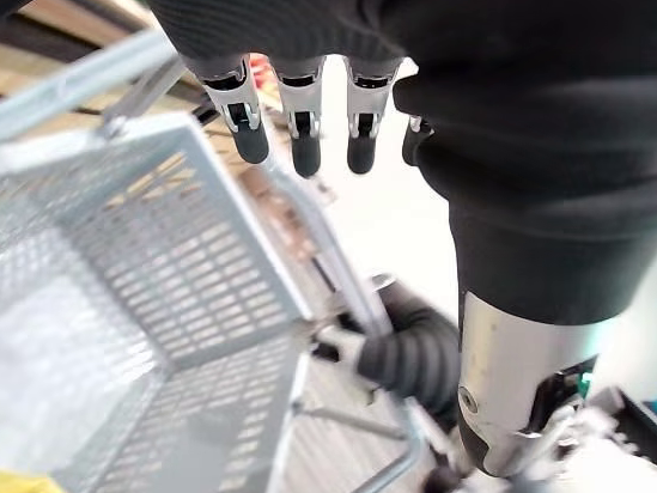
Operator: Between the surface at <552, 352> and the surface at <378, 108>, how far is it?
Robot: Close to 4.7 inches.
Operator: Compute the depth of the surface at <552, 352> in camera coordinates.
Robot: About 3.7 inches from the camera.
Operator: Could you estimate how far the surface at <253, 105> is from the camera?
Robot: The camera is 5.8 inches from the surface at <253, 105>.
Operator: What's the z-distance of the surface at <413, 55> from the camera?
Robot: That's 2.5 inches.
Operator: what is distance of the surface at <531, 250> to the camera
Robot: The camera is 2.8 inches from the surface at <531, 250>.
